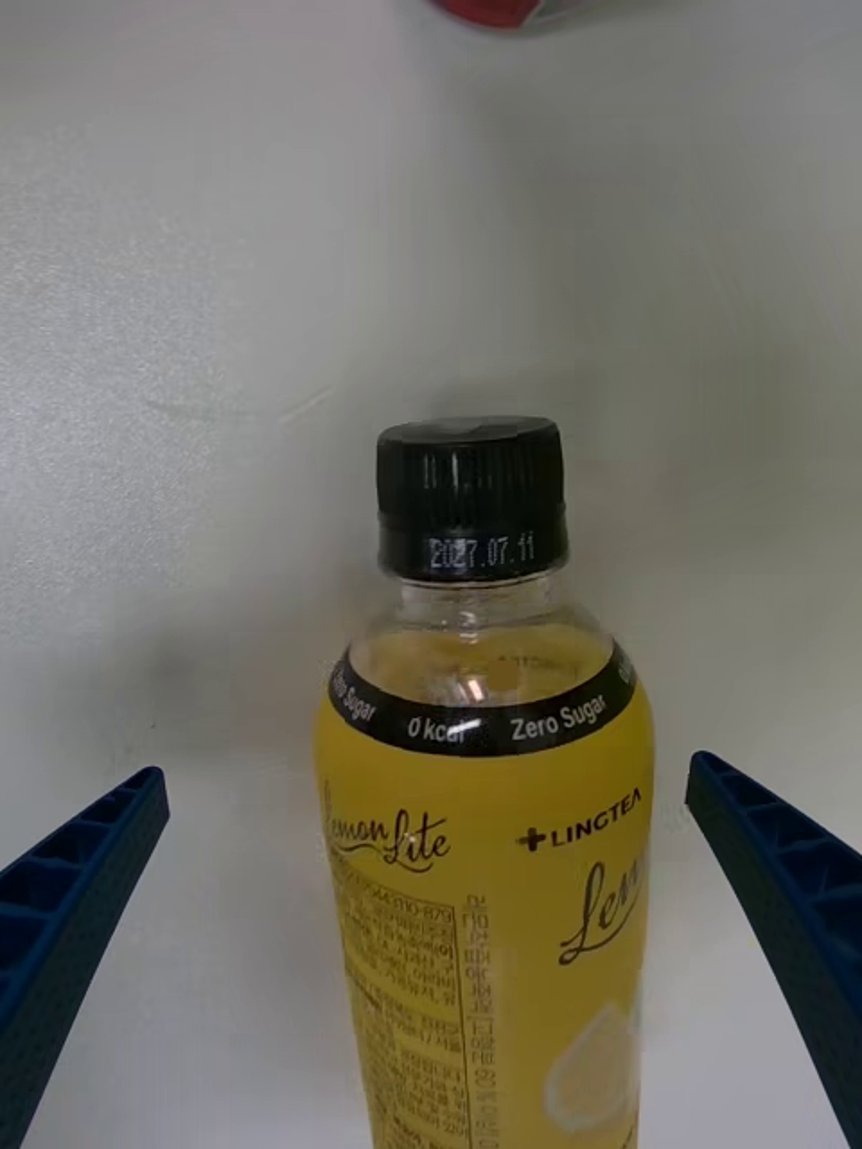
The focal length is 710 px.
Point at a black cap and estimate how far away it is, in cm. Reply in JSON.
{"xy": [444, 499], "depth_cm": 10.6}
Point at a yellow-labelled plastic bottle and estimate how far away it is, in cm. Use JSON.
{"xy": [485, 787], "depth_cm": 10.3}
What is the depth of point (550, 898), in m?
0.11
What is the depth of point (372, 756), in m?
0.11
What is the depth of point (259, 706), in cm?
15.8
